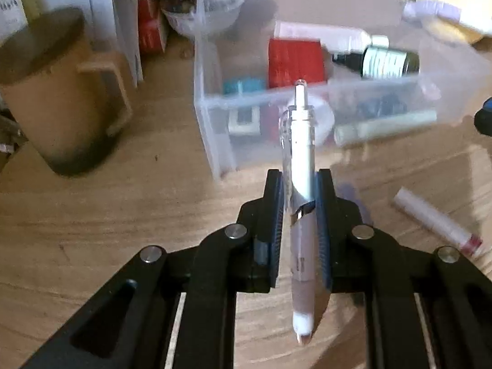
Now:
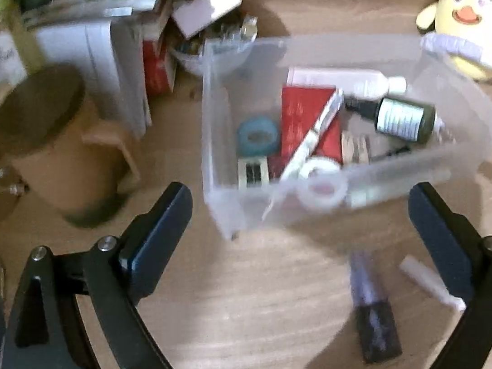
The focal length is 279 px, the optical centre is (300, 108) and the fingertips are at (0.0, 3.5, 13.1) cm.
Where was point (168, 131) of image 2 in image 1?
[158, 85]
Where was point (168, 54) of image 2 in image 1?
[160, 14]
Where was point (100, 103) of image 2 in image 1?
[96, 48]
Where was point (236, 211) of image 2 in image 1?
[225, 144]
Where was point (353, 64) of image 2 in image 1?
[337, 24]
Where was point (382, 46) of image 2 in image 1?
[365, 7]
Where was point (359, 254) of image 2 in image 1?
[350, 188]
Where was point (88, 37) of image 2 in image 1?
out of view
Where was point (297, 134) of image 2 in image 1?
[284, 78]
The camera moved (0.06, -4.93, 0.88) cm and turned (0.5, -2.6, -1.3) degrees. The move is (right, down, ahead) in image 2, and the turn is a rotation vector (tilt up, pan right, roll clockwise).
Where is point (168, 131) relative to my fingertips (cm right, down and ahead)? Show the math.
Same point in image 1: (158, 85)
Lens distortion: too large to triangulate
Estimated depth ~ 26.8 cm
Right of the camera ~ -13.8 cm
Down from the camera ~ 2.4 cm
From the fingertips = (right, down, depth) - fingertips = (-13.8, 2.4, 26.8) - (0.0, 3.5, 13.1) = (-13.8, -1.1, 13.7) cm
If I closed now, would that point be between the fingertips? no
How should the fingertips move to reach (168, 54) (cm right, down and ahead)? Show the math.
Same point in image 1: (160, 14)
Lens distortion: too large to triangulate
Estimated depth ~ 28.2 cm
Right of the camera ~ -14.7 cm
Down from the camera ~ -6.0 cm
From the fingertips = (right, down, depth) - fingertips = (-14.7, -6.0, 28.2) - (0.0, 3.5, 13.1) = (-14.7, -9.5, 15.1) cm
If I closed now, would that point be between the fingertips? no
